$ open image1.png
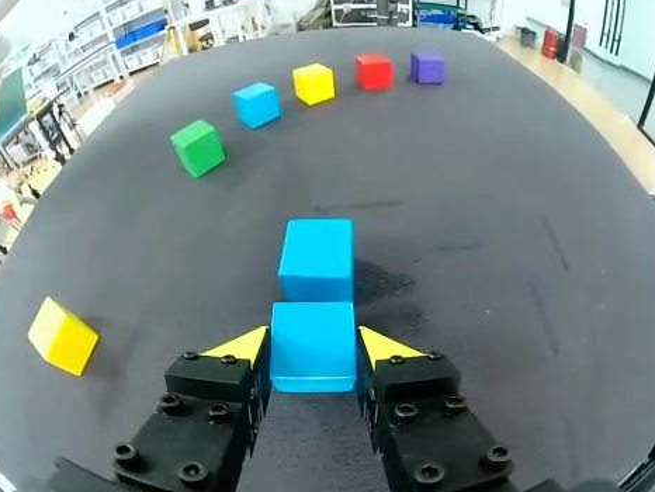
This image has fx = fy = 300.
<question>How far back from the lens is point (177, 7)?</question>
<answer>Approximately 268.5 cm</answer>
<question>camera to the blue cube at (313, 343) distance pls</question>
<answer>Approximately 10.1 cm</answer>
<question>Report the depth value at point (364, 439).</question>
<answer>Approximately 10.2 cm</answer>
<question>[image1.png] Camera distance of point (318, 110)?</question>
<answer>Approximately 25.7 cm</answer>
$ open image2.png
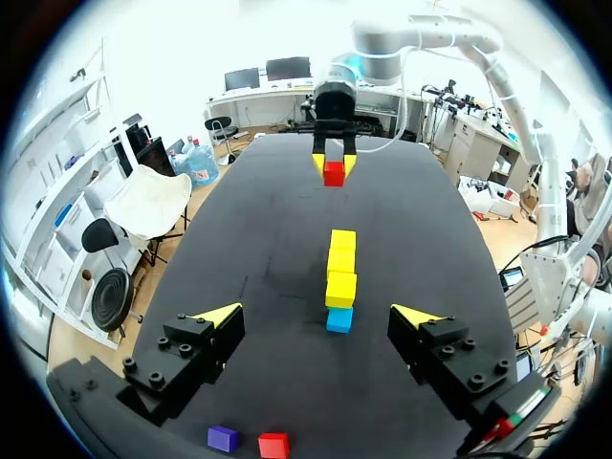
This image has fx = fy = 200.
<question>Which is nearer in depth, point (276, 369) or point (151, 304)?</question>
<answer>Point (276, 369)</answer>
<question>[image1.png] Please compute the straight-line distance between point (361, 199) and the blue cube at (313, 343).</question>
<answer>Approximately 10.7 cm</answer>
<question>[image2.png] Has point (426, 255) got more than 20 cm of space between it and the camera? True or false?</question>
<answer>True</answer>
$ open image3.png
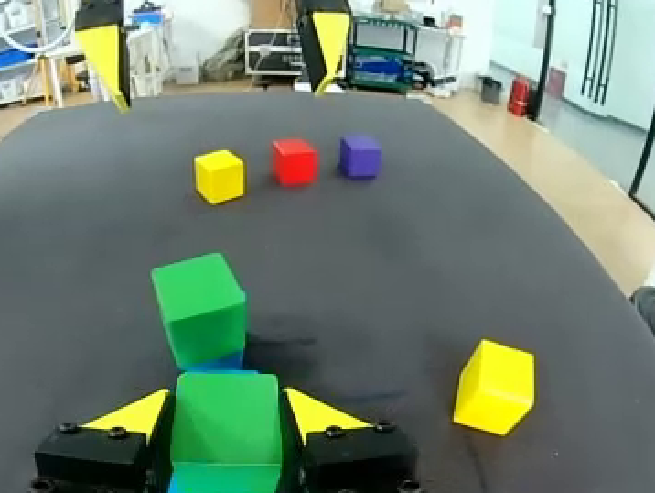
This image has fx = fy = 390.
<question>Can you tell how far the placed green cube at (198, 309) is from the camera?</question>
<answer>Approximately 13.0 cm</answer>
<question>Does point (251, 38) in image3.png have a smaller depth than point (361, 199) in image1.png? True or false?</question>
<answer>False</answer>
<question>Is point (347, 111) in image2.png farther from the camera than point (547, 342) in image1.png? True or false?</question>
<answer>True</answer>
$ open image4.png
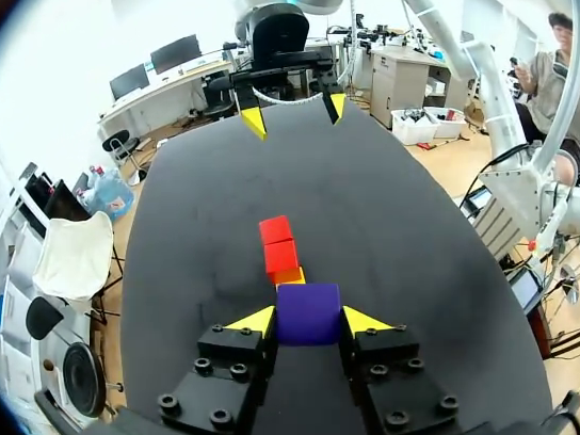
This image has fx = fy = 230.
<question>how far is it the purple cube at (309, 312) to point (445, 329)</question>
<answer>Approximately 26.9 cm</answer>
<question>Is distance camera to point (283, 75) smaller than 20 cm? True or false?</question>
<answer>False</answer>
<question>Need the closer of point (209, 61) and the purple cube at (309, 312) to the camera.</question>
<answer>The purple cube at (309, 312)</answer>
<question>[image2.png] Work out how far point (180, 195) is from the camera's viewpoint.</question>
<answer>Approximately 108.7 cm</answer>
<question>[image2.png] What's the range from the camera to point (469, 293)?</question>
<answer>Approximately 27.5 cm</answer>
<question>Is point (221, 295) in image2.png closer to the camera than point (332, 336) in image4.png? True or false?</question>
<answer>False</answer>
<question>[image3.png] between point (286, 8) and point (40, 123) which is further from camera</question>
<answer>Point (286, 8)</answer>
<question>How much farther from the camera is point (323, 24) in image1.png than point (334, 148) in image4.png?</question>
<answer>259.4 cm</answer>
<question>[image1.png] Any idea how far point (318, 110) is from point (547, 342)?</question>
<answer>Approximately 25.7 cm</answer>
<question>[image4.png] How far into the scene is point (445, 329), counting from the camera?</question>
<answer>Approximately 23.0 cm</answer>
